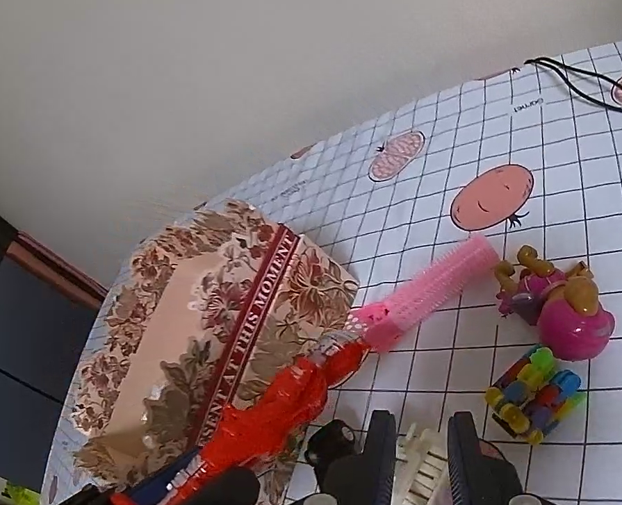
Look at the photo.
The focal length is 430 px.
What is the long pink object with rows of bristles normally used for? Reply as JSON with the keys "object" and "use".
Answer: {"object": "pink hair brush or comb", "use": "brushing or combing hair"}
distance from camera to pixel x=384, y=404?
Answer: 26.4 cm.
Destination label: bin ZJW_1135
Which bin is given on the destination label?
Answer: The destination label gives bin ZJW_1135.
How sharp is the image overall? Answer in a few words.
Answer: Slightly soft and a bit grainy.
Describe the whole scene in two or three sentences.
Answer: Several small, colorful items lie on a white cloth with a dark grid and pink cartoon fruit, in front of a plain pale wall. A floral box is on the left with a shiny red item in front of it, and toward the right are a pink bristled item, a pink and gold toy and a multicolored toy. Dark gripper fingers reach in from the bottom edge near a cream slotted item.
